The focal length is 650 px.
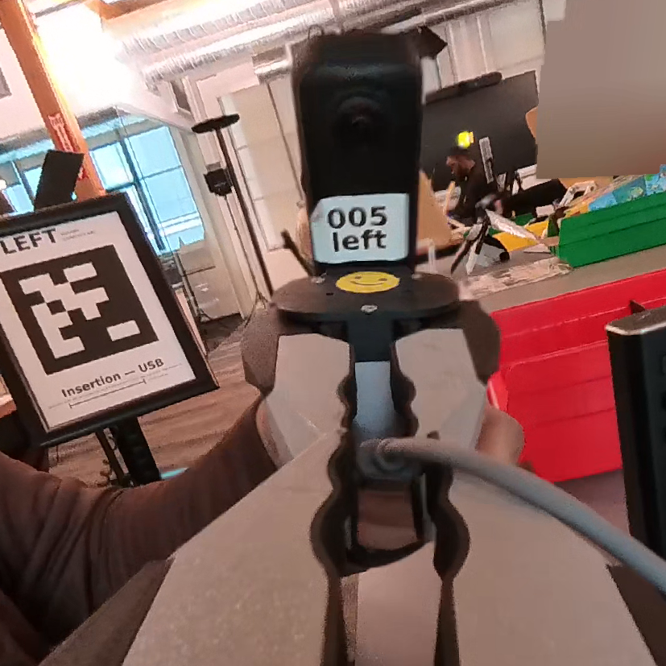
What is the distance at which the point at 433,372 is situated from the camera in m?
0.21

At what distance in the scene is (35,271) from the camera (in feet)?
3.11

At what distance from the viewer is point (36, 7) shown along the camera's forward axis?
18.532 ft

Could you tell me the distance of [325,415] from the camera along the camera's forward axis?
184mm

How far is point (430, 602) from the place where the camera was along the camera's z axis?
37.1cm

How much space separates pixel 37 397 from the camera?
87.7cm

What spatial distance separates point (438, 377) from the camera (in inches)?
7.98

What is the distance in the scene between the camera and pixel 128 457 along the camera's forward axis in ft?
3.28
